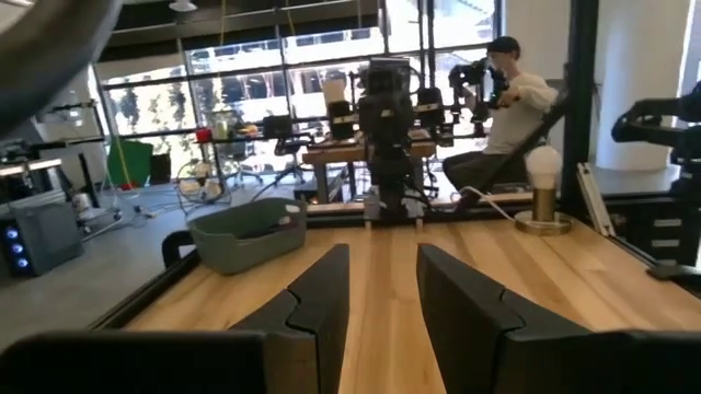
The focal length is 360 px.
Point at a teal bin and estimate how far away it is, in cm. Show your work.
Position in the image: (237, 242)
Edge pixels: (198, 251), (305, 218)
Size in the image = sqrt((305 - 198)**2 + (251 - 218)**2) = 112 px
True size ~ 19.6 cm
Distance = focal length * true size / size in the image = 360 * 19.6 / 112 = 63.0 cm
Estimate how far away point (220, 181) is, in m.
4.09
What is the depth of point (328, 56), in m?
4.41
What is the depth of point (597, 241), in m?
0.60
